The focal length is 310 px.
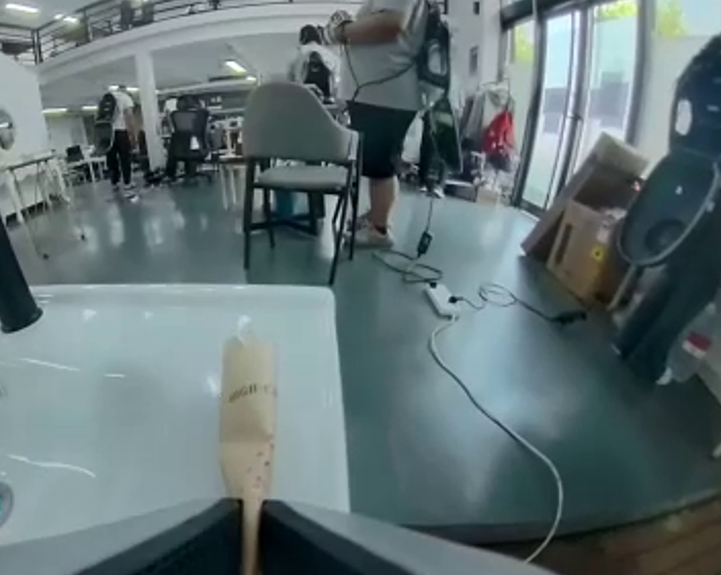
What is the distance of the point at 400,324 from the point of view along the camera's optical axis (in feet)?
3.92

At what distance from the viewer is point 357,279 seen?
58.67 inches

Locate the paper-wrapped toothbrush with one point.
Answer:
(246, 410)

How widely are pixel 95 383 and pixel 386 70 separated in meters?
1.74

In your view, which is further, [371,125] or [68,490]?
[371,125]

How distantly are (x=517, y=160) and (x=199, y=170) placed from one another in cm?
447.3

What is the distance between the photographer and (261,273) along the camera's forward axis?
1425 mm

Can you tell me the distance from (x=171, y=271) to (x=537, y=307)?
1.84 metres

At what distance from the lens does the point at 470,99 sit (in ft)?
12.20

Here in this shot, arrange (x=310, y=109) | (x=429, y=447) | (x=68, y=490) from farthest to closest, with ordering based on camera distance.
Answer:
(x=310, y=109) → (x=429, y=447) → (x=68, y=490)

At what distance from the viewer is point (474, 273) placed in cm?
178.5

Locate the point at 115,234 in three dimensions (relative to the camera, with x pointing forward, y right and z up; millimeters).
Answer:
(1851, -1782, 489)

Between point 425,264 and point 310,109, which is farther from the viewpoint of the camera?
point 425,264

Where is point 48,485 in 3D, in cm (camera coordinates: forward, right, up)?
(12.8, -24.2, -15.7)

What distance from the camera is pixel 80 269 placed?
130.1 centimetres

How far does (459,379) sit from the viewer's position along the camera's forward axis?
3.182ft

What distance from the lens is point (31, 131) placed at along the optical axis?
2.59 metres

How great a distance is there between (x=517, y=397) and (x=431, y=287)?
0.63 meters
